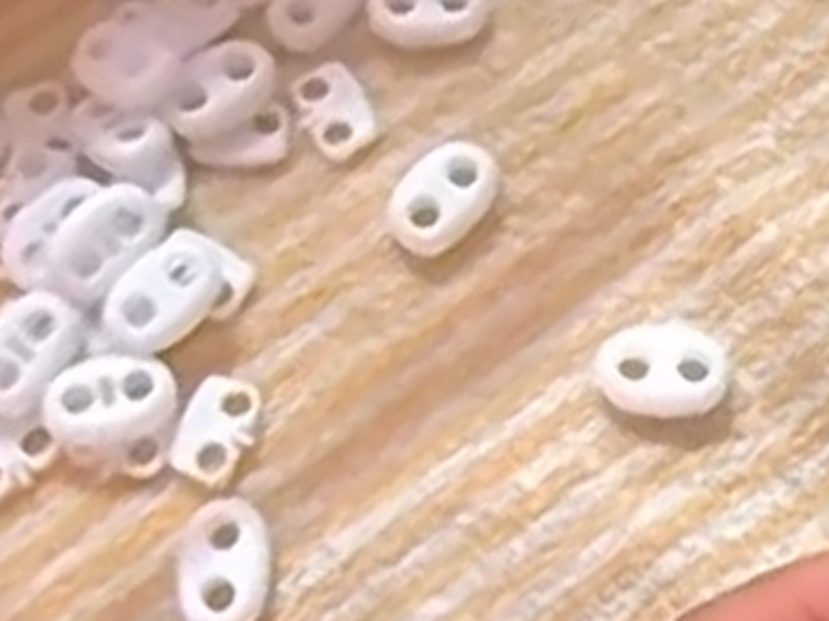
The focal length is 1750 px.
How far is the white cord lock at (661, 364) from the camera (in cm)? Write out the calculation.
Edges: (592, 370), (731, 370)
True size: about 2.4 cm
Size in the image = 731 - 592 = 139 px
Depth = focal length * true size / size in the image = 1750 * 2.4 / 139 = 30.2 cm
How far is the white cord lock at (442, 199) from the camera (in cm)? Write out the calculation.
Edges: (397, 242), (488, 151)
True size: about 2.3 cm
Size in the image = sqrt((488 - 397)^2 + (242 - 151)^2) = 129 px
Depth = focal length * true size / size in the image = 1750 * 2.3 / 129 = 31.2 cm
